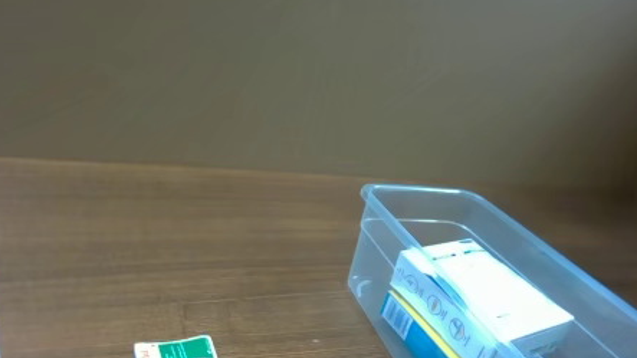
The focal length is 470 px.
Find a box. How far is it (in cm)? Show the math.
Location: (450, 279)
Edges: (405, 252), (539, 356)
Size in pixels = sqrt((539 - 405)**2 + (356 - 252)**2) = 170 px
True size ~ 12.1 cm
Depth = focal length * true size / size in pixels = 470 * 12.1 / 170 = 33.5 cm
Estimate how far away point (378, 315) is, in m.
0.395
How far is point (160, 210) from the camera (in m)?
0.503
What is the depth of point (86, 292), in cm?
37.0
